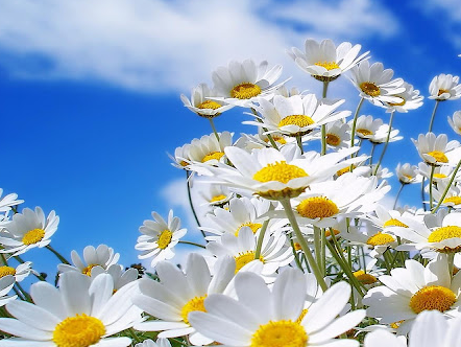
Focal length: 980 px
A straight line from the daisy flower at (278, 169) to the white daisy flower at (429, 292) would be three inches long.
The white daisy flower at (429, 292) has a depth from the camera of thirteen inches.
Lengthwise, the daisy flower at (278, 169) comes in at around two inches.
